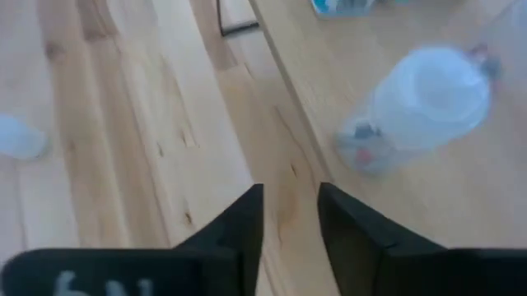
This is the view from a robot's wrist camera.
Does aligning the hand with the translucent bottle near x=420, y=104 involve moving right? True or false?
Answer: true
